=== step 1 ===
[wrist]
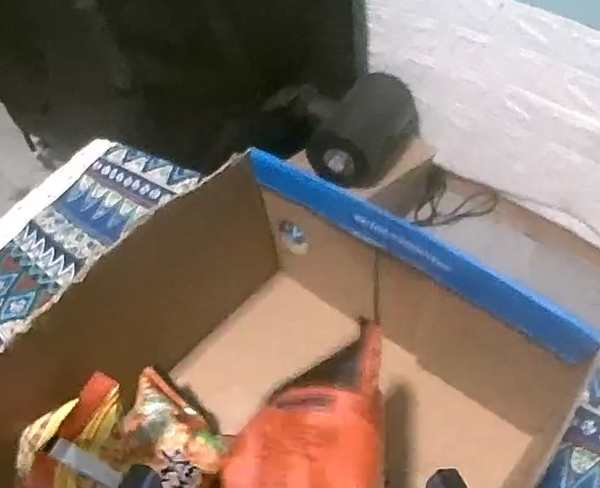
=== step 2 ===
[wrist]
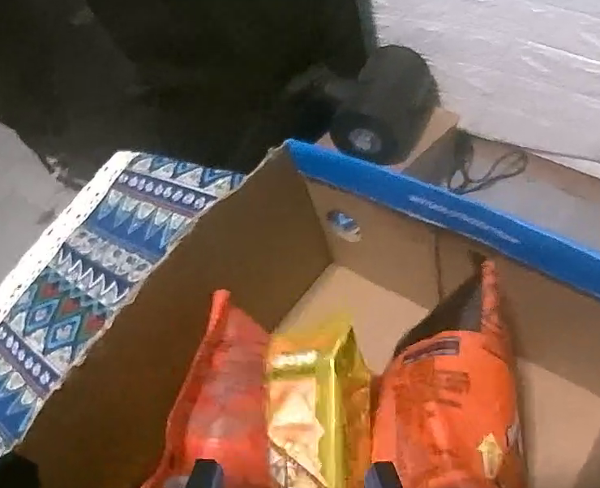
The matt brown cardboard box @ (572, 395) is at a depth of 26 centimeters.
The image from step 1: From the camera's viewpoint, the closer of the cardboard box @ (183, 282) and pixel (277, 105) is the cardboard box @ (183, 282).
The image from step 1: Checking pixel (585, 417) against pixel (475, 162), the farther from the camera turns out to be pixel (475, 162).
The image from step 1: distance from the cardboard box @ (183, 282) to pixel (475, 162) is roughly 75 centimeters
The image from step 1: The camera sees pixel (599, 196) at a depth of 76 centimeters.
